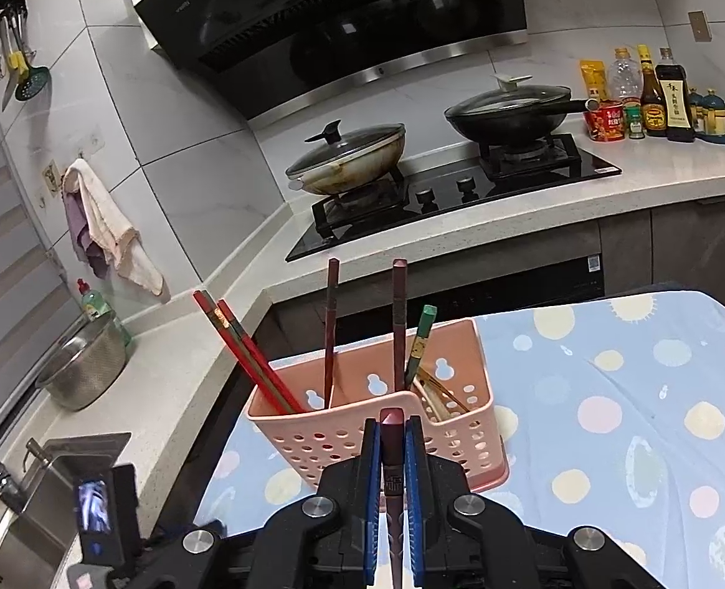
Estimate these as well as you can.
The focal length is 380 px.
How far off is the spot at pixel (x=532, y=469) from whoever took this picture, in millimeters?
294 millimeters from the camera.
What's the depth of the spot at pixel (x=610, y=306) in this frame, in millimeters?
I'd estimate 409 millimeters.
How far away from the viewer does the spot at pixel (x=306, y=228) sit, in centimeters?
It's 107.8 centimeters away.
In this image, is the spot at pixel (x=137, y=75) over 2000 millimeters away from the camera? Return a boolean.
False
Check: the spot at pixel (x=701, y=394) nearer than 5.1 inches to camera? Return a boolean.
False
